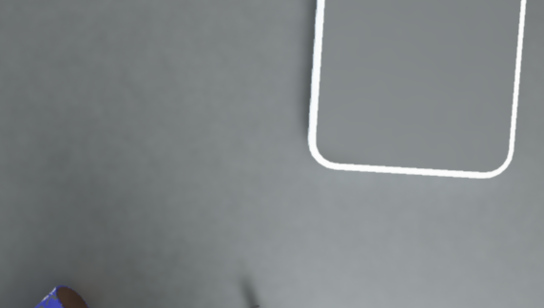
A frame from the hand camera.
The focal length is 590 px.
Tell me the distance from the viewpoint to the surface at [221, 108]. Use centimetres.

23.0 cm from the camera.

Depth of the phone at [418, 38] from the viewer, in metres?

The camera is 0.222 m from the phone at [418, 38].

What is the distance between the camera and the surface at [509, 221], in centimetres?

Looks like 23.7 cm.

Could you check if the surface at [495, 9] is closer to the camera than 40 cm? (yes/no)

yes

